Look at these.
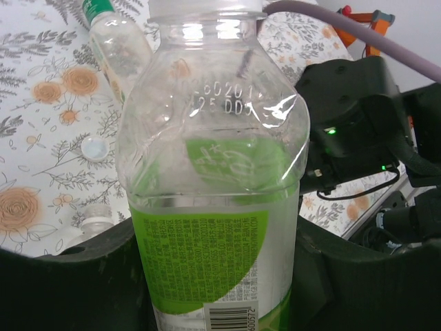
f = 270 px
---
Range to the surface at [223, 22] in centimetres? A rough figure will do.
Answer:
8 centimeters.
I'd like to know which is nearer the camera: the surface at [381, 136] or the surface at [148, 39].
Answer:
The surface at [381, 136].
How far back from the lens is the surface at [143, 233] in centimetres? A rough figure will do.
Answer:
8 centimeters.
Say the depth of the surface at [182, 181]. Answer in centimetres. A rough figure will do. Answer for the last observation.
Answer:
7 centimeters.
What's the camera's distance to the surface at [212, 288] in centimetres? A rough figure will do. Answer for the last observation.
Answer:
8 centimeters.
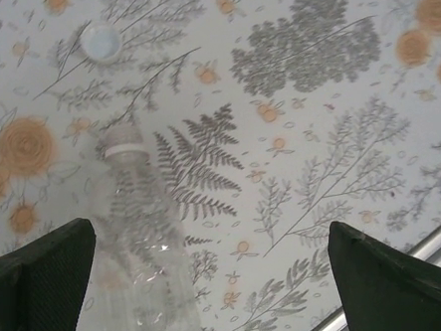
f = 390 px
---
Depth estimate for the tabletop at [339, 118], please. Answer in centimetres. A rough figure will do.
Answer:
33 centimeters.
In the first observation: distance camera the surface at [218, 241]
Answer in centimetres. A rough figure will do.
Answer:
7 centimeters.
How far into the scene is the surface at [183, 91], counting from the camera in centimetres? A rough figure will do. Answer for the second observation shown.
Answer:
32 centimeters.
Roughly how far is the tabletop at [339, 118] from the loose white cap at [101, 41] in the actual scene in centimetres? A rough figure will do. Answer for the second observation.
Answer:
21 centimeters.
